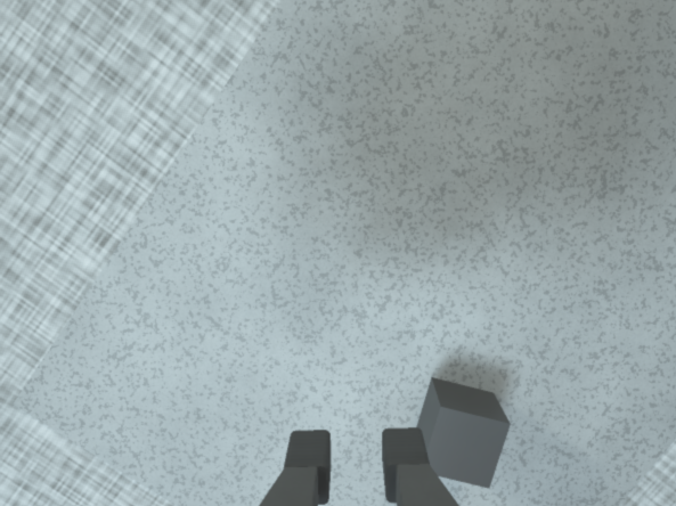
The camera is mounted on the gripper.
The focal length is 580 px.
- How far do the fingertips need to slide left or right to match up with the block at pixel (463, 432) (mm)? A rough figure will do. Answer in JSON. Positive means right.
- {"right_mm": 36}
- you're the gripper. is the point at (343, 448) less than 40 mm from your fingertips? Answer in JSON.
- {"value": false}
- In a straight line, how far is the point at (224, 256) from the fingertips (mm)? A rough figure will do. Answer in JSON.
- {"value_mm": 92}
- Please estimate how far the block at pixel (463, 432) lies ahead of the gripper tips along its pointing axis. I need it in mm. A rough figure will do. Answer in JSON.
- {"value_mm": 48}
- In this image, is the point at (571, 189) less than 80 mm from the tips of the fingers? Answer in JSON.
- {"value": false}
